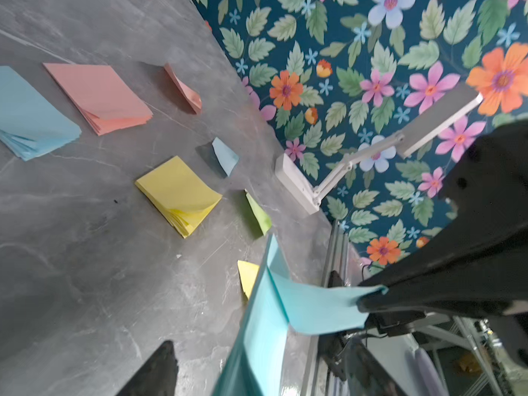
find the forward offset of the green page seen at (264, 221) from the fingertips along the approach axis 11.9 in.
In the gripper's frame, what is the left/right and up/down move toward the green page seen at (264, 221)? Left: 0.1 in; down: 4.6 in.
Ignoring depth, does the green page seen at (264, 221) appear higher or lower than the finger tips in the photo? Higher.
